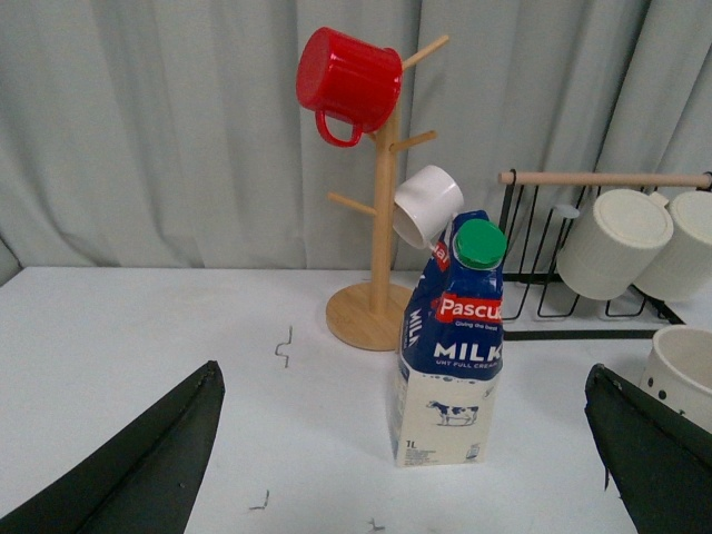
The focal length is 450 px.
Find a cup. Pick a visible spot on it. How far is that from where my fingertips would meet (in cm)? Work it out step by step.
Where the fingertips would meet: at (395, 367), depth ≈ 10.2 cm
Cup: at (349, 78), depth ≈ 35.3 cm
Forward = object depth − fingertip depth = 35.3 − 10.2 = 25.1 cm
Right of the fingertips ≈ -1.4 cm
Down from the fingertips ≈ -17.7 cm
Distance = √(forward² + right² + down²) = √(25.1² + (-1.4)² + (-17.7)²) = 30.7 cm
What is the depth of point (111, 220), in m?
0.573
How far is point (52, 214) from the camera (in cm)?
57.8
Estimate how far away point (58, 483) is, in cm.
6.5
